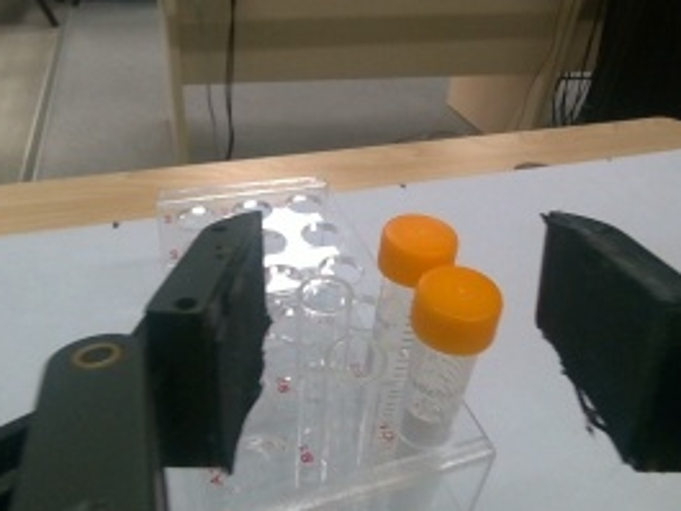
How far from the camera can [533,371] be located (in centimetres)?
27.6

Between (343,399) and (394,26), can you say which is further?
(394,26)

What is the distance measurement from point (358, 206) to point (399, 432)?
243mm

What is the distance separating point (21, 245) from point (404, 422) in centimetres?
27.1

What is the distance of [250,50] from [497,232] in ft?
4.081

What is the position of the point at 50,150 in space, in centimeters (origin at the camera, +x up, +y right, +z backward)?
(34.8, -95.8, -184.1)

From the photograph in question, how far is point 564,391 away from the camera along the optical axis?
26.7cm

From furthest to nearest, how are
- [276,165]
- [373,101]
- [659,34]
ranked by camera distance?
[373,101], [659,34], [276,165]

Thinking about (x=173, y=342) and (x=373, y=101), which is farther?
(x=373, y=101)

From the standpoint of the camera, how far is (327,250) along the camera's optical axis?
22.7 centimetres

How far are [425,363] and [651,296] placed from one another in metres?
0.070

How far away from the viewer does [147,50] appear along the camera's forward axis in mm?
2734

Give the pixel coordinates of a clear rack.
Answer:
[317, 363]

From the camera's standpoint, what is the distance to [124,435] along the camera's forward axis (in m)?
0.056

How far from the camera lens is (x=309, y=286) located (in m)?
0.209

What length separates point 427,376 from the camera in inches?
5.51

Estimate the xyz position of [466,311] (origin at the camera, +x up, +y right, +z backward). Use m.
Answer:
(-0.013, 0.029, -0.127)

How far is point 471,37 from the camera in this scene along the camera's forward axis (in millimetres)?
1602
